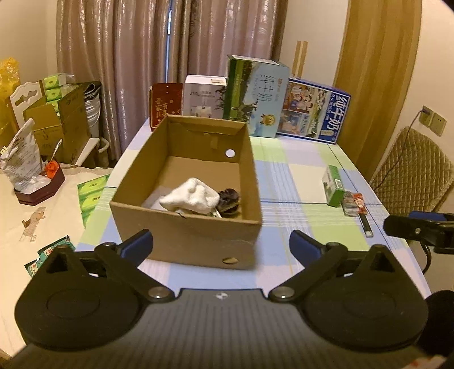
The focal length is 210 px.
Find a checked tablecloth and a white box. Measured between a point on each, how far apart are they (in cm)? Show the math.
Checked tablecloth: at (284, 182), depth ≈ 56.5 cm
White box: at (204, 96), depth ≈ 65.1 cm
Gap across the image ≈ 35.7 cm
Depth gap = 65.1 - 56.5 = 8.6 cm
Total distance = sqrt(gap across the image^2 + depth gap^2) = sqrt(35.7^2 + 8.6^2) = 36.7 cm
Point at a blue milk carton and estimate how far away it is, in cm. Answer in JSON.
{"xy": [312, 113], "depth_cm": 73.1}
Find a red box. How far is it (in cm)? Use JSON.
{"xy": [166, 104], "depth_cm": 66.3}
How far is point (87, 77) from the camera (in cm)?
136.3
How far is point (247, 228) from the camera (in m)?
0.273
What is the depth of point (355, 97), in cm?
76.8
